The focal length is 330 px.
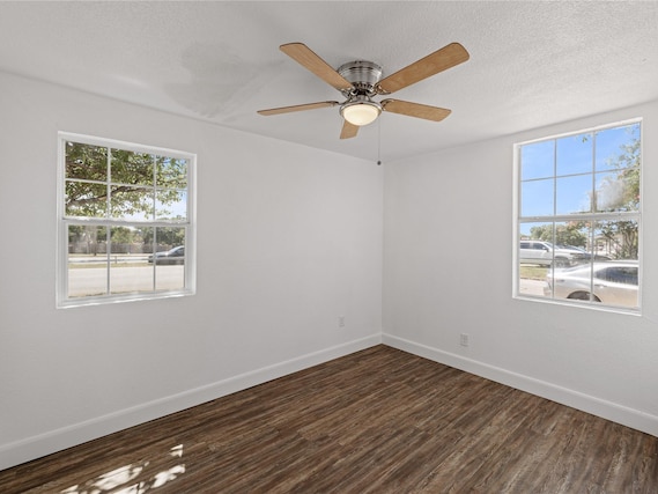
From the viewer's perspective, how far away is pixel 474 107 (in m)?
2.63

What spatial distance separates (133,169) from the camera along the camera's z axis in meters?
2.85

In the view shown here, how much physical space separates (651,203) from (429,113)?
1971mm

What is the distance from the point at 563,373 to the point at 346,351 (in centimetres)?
232

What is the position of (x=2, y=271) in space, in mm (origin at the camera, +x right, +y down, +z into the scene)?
(-2130, 159, 2299)

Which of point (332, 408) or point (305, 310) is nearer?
point (332, 408)

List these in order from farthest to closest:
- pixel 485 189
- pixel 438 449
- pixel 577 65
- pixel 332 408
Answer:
pixel 485 189 → pixel 332 408 → pixel 438 449 → pixel 577 65

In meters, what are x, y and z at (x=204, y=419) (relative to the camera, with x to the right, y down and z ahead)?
(-1.03, 1.43, 2.84)

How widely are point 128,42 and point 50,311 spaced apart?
189 cm

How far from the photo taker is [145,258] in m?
2.91

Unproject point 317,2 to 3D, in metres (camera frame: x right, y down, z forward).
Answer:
(-0.05, -1.11, 1.52)

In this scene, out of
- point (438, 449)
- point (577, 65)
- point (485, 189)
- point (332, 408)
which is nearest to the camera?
point (577, 65)

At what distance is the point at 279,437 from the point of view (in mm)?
2552

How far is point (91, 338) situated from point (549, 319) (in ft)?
12.8

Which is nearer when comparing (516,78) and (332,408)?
(516,78)

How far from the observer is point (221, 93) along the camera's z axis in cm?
248

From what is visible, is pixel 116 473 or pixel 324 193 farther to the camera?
pixel 324 193

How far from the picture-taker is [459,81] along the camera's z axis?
7.21 ft

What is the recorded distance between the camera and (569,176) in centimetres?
302

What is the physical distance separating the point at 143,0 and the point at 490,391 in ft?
12.8

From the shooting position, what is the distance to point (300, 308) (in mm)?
3827

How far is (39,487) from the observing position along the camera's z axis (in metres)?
2.10

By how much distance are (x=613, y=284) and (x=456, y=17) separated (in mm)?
2580
